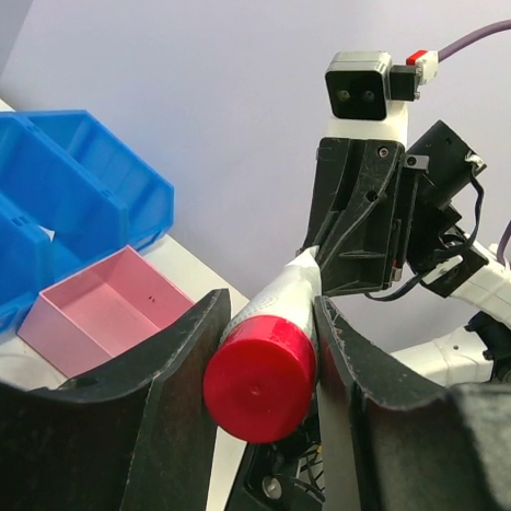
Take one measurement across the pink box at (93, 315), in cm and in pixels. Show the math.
Physical size ≈ 18.5 cm
Opposite edges: (33, 348), (165, 277)
Size in pixels = √((165 − 33)² + (348 − 277)²) = 150 px
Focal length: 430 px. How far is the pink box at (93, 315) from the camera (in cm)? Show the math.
Depth = focal length × physical size ÷ size in pixels = 430 × 18.5 ÷ 150 = 53.0 cm
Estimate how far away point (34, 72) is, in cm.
80.2
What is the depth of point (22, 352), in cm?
47.2
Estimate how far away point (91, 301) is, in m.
0.585
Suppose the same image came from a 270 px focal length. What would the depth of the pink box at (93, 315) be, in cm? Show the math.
Depth = focal length × physical size ÷ size in pixels = 270 × 18.5 ÷ 150 = 33.3 cm
